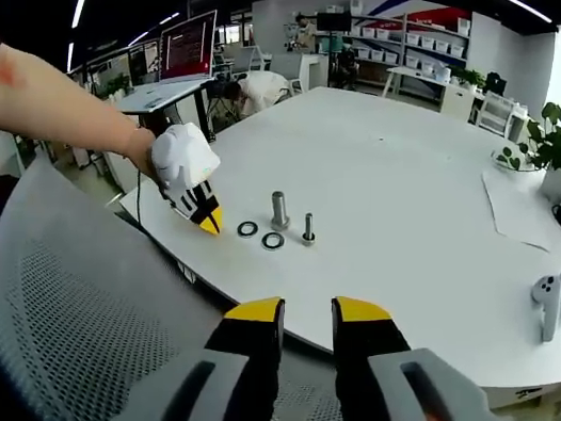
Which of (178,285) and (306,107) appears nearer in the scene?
(178,285)

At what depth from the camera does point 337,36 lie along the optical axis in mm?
3213

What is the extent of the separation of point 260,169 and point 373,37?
5.56 metres

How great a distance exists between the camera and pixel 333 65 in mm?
3645

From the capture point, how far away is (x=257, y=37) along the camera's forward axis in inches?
184.15

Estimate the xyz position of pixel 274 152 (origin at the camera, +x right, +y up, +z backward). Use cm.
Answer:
(-1.6, 15.2, -58.3)

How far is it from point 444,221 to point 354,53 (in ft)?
17.91

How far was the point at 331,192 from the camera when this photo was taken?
0.45 meters

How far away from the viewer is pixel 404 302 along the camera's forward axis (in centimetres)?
25.9

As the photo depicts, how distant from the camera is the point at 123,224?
0.36 m

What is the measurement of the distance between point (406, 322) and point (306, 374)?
0.14 meters

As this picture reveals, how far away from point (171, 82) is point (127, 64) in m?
4.85

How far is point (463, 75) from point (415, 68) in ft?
6.89

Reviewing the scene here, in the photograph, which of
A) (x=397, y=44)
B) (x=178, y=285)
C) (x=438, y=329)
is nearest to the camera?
(x=438, y=329)

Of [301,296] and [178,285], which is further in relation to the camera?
[178,285]

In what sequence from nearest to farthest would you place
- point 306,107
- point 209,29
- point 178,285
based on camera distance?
point 178,285
point 209,29
point 306,107

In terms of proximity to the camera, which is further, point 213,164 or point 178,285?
point 178,285

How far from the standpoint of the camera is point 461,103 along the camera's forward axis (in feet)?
6.33

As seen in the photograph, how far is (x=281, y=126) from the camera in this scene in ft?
2.37

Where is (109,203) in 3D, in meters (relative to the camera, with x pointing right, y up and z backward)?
(-1.819, 0.057, -1.882)

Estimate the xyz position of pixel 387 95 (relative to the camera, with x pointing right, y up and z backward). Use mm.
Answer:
(2185, 2386, -3849)

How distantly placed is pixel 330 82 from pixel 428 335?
4553mm

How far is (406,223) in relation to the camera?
14.37 inches
